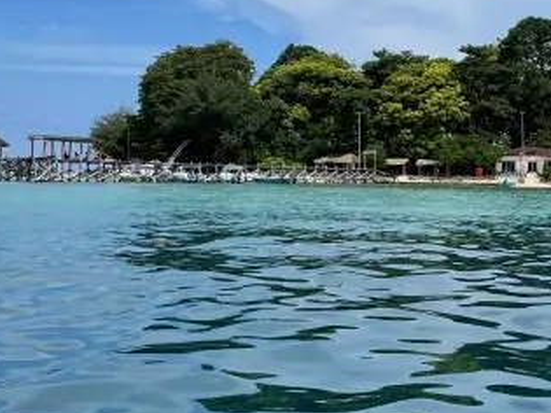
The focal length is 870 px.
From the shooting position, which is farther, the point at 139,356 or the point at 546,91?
the point at 546,91

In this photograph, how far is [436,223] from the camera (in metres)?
22.9

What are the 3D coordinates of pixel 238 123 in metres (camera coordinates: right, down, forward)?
(-3.05, -7.05, 74.85)

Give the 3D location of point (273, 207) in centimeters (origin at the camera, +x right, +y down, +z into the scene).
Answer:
(-3, 2, 3171)

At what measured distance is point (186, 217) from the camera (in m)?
25.6

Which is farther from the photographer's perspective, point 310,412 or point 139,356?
point 139,356

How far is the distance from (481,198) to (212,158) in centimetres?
3994

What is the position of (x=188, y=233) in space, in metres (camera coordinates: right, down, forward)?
(-1.86, 0.57, 19.64)

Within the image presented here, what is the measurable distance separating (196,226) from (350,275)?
415 inches

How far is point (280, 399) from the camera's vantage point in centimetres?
557

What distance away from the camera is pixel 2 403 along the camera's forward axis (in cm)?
572

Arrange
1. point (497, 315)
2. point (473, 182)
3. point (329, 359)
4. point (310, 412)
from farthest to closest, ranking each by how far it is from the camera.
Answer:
1. point (473, 182)
2. point (497, 315)
3. point (329, 359)
4. point (310, 412)

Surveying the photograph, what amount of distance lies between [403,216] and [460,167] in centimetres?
4962

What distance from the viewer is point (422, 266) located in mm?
12787

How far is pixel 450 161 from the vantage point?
71228 millimetres

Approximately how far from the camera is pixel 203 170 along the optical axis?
74687 mm

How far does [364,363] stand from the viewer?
652 cm

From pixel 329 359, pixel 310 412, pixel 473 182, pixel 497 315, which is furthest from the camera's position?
pixel 473 182

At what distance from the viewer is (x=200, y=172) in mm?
71541

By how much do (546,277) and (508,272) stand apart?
27.2 inches

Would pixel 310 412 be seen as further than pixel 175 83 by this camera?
No

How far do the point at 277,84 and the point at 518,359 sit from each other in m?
73.8

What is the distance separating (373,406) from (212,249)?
10.7 metres
